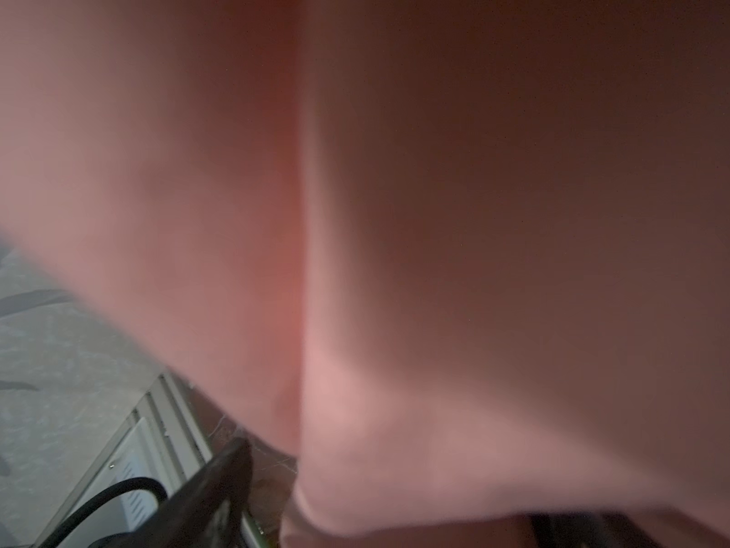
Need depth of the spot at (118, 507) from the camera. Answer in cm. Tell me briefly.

41.8 centimetres or so.

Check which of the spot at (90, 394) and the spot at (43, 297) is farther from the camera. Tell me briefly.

The spot at (90, 394) is the more distant one.

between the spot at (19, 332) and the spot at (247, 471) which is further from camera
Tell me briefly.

It would be the spot at (19, 332).

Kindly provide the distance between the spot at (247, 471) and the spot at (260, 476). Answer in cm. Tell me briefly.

Somewhere around 30.8 centimetres.

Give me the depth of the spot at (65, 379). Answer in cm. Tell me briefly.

43.9 centimetres.

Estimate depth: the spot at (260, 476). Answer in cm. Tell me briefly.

Looks like 35.1 centimetres.

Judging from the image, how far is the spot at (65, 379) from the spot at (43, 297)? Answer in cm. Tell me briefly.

Around 11.4 centimetres.

